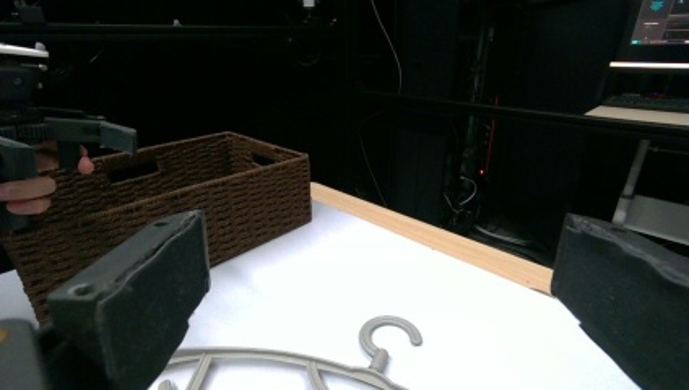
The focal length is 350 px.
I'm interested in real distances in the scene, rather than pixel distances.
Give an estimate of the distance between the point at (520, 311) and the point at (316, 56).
122.3 cm.
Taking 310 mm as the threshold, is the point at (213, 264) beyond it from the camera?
Yes.
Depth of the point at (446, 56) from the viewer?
141.3 cm.
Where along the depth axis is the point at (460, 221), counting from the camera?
186.3 cm.
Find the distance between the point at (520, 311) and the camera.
40.8 cm.
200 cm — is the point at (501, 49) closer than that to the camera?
Yes.
